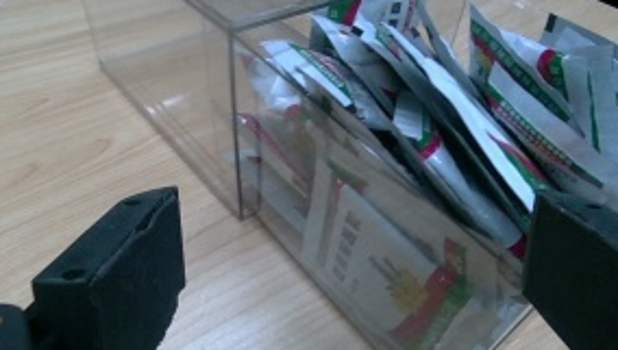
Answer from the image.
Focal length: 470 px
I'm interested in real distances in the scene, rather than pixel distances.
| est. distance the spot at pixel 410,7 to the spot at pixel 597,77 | 0.10 m. |
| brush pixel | Brush not found. |
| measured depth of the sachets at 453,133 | 0.16 m. |
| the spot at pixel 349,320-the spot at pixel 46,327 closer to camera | The spot at pixel 46,327. |
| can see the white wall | No. |
